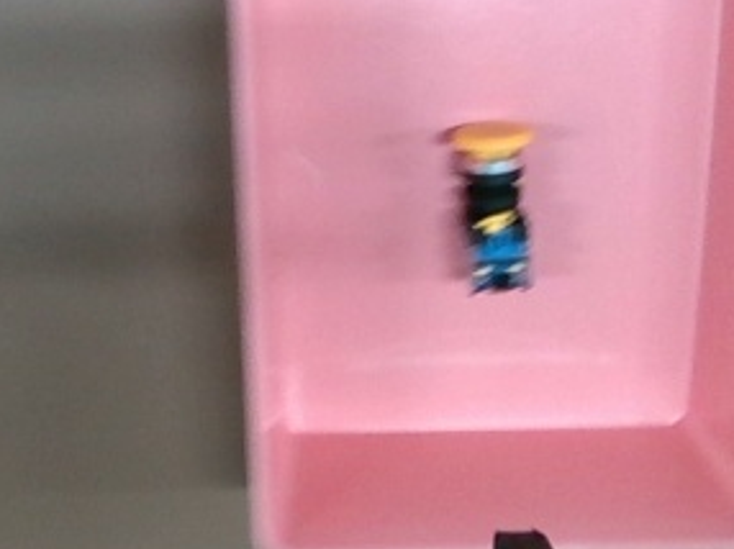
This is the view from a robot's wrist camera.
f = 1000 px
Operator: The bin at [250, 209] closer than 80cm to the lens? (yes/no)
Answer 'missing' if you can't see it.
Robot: yes
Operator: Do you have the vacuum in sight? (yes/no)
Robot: no
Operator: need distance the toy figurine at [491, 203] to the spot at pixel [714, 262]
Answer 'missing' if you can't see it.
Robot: Close to 12.4cm.
